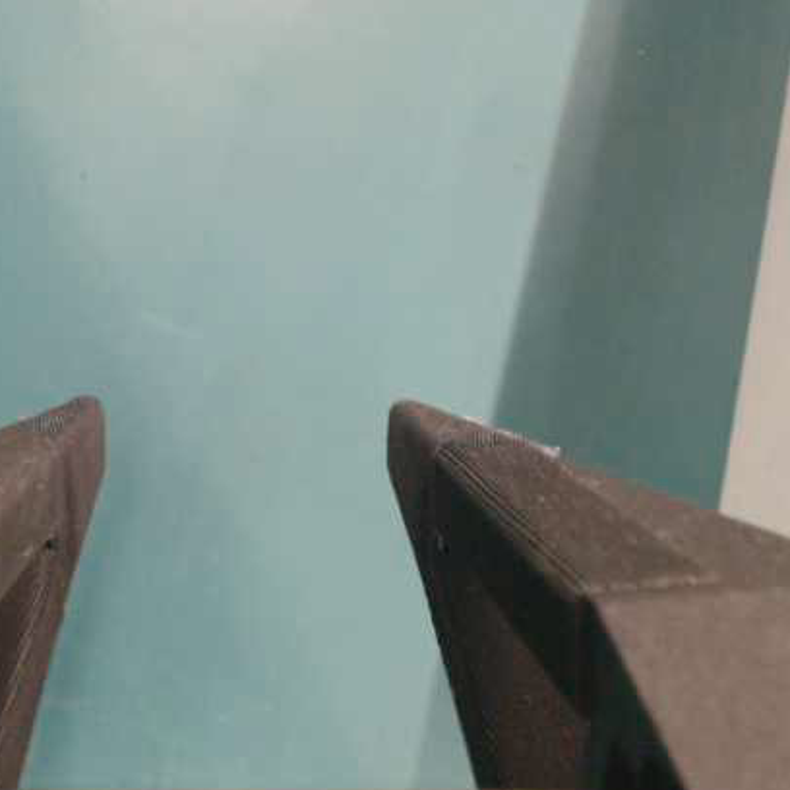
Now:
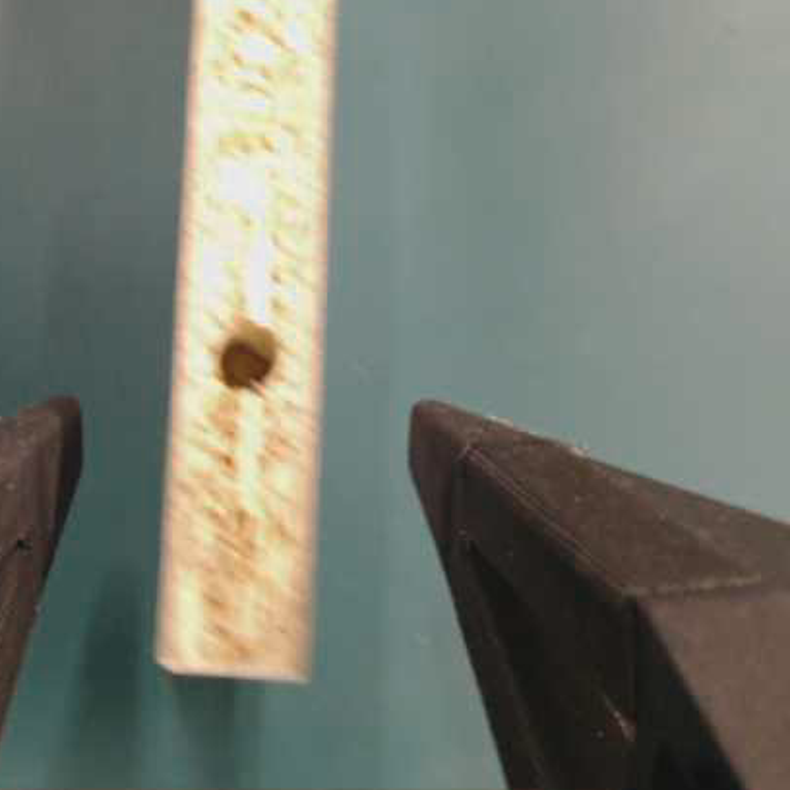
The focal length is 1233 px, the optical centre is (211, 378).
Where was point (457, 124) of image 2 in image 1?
out of view
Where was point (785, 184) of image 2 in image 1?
out of view
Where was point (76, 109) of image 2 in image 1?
[664, 220]
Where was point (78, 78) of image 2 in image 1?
[668, 197]
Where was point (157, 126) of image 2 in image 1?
[727, 247]
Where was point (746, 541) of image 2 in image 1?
on the gripper
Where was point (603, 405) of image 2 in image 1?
out of view
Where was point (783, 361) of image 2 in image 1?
out of view
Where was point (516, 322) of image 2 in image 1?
out of view
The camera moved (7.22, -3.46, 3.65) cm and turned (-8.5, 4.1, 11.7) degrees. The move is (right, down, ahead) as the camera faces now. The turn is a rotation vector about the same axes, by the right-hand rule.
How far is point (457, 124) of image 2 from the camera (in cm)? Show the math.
Same point in image 1: out of view, so can't triangulate
Depth ~ 18.1 cm
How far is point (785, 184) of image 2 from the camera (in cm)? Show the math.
Same point in image 1: out of view, so can't triangulate
Depth ~ 18.6 cm
